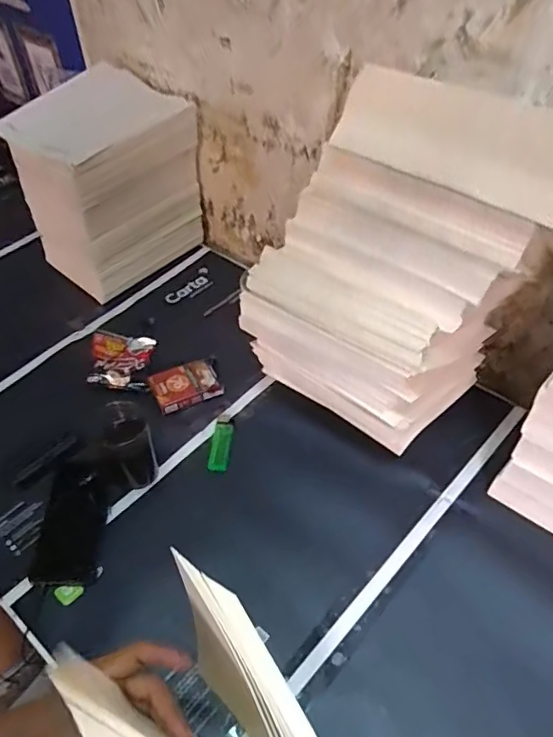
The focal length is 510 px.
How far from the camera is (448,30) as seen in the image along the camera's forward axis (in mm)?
559

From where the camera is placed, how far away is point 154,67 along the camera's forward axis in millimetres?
841

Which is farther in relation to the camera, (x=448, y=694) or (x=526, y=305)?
(x=526, y=305)

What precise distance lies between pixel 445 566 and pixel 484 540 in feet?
0.190

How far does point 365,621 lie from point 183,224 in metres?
0.692

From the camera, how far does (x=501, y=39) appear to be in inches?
21.10

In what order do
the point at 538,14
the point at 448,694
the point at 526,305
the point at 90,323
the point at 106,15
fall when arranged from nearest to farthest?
1. the point at 448,694
2. the point at 538,14
3. the point at 526,305
4. the point at 90,323
5. the point at 106,15

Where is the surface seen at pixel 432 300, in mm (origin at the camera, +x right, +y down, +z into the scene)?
(143, -53, 510)

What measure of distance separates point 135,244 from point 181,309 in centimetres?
12.0

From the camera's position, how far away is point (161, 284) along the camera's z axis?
88.5 centimetres

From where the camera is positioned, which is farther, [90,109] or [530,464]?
[90,109]

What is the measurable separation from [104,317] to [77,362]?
10.6 cm

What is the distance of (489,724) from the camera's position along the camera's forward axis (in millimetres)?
420

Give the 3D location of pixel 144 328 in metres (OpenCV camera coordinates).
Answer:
(-0.205, -0.049, 0.804)

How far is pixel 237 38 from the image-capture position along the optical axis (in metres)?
0.729

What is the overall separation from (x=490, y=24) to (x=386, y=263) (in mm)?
214

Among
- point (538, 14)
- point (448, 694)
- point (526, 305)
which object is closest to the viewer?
point (448, 694)

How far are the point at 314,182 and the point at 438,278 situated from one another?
0.508ft

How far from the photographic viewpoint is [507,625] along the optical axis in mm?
487

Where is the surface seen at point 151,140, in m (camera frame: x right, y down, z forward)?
(-0.176, -0.295, 0.772)

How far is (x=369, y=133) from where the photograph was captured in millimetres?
513

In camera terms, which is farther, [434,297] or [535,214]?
[434,297]

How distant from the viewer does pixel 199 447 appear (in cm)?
65.2
